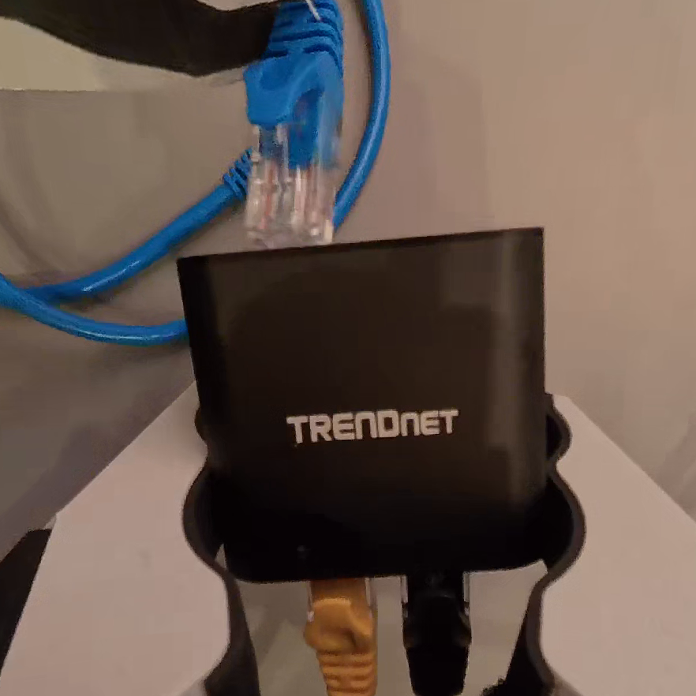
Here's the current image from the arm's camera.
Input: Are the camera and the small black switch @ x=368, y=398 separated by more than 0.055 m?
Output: Yep.
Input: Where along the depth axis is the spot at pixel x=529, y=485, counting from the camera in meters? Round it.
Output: 0.09 m.
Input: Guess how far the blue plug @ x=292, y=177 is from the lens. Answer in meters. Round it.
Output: 0.10 m.
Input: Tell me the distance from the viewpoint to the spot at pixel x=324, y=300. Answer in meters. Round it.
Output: 0.09 m.
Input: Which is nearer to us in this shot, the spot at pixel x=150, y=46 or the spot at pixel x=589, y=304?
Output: The spot at pixel x=150, y=46.
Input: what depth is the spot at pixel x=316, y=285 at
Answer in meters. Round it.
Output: 0.09 m.
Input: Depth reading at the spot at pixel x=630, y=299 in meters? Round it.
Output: 0.20 m.
